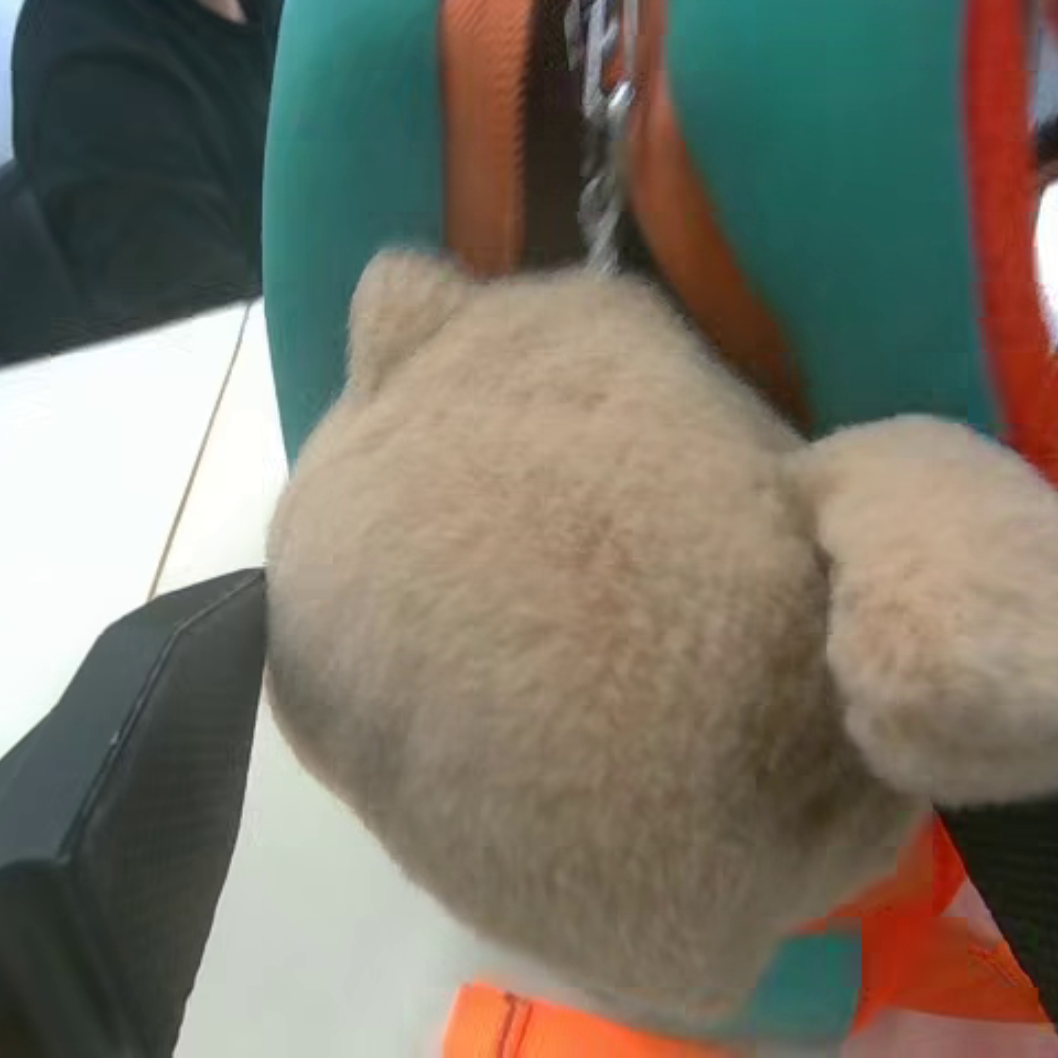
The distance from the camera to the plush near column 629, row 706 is 2.6 inches.
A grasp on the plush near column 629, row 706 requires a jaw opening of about 2.8 inches.
